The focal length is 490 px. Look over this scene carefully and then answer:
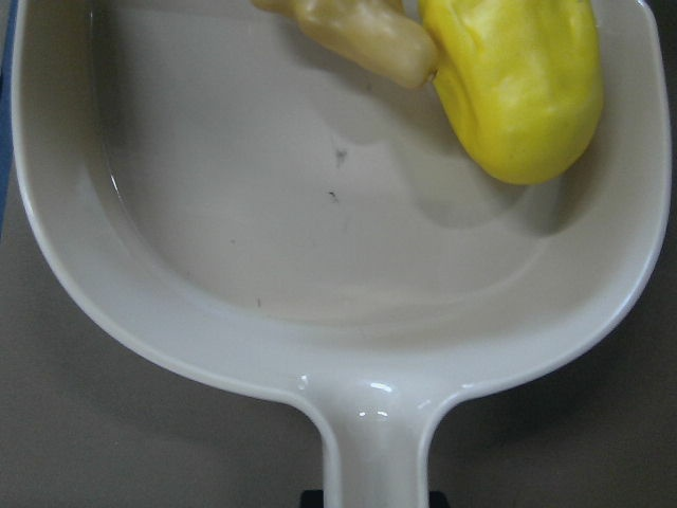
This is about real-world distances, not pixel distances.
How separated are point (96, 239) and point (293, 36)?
0.114 m

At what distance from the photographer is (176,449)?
0.197m

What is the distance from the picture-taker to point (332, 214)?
203 mm

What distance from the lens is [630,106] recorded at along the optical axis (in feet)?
0.643

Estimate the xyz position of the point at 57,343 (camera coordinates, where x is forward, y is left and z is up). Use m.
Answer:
(0.195, 0.112, -0.034)

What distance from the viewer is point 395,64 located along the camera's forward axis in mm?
170

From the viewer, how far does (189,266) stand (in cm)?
19.7

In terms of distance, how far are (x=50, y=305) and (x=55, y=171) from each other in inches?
2.34

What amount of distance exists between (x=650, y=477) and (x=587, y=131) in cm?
15.3

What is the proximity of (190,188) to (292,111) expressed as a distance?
0.173ft

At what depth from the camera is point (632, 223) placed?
7.37 inches

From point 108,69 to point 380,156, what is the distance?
11.6cm

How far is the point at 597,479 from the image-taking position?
0.210 meters

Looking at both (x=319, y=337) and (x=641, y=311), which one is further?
(x=641, y=311)

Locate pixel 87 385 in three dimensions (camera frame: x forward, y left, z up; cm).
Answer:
(19.5, 10.0, -5.1)

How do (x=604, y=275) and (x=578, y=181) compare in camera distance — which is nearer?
(x=604, y=275)

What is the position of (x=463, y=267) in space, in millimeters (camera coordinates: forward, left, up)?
(208, -53, -4)

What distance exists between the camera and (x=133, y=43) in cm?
20.0

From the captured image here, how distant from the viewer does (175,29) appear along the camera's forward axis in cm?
20.2

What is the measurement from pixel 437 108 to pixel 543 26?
0.056m
